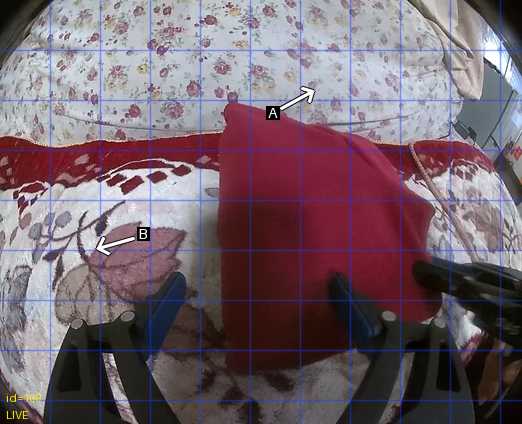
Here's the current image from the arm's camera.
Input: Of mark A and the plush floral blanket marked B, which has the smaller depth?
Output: The plush floral blanket marked B
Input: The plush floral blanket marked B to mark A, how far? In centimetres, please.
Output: 39 cm
